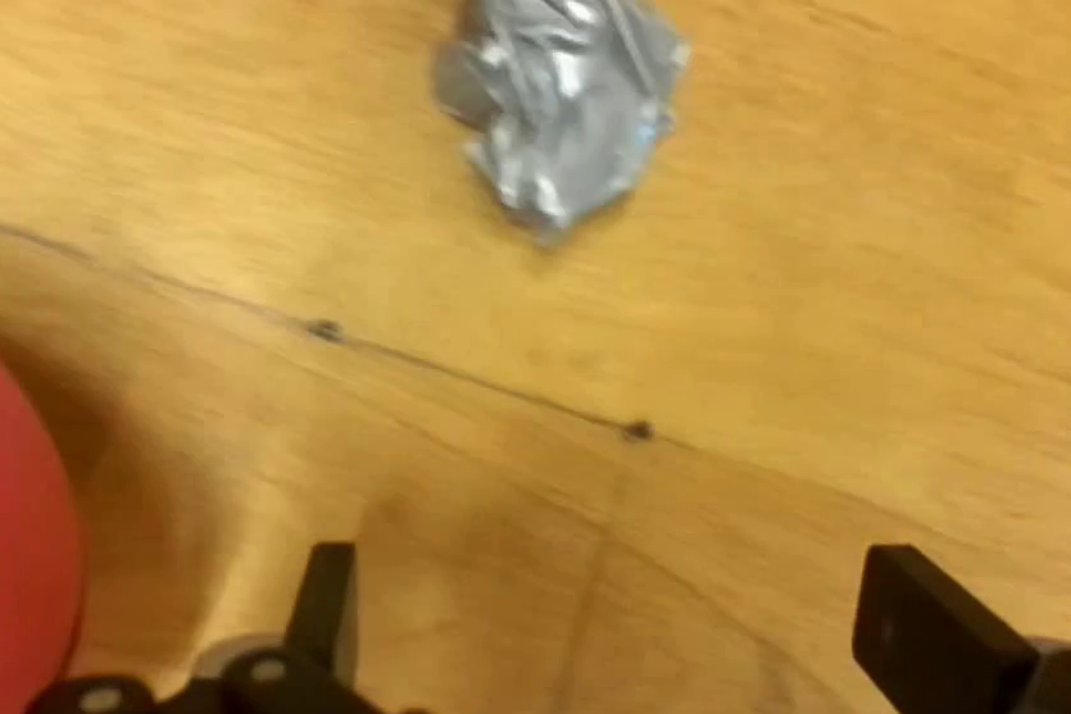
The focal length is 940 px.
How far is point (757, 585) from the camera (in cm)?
19.1
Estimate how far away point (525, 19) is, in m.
0.171
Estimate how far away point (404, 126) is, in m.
0.179
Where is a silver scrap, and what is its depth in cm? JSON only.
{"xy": [563, 60], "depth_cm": 17.1}
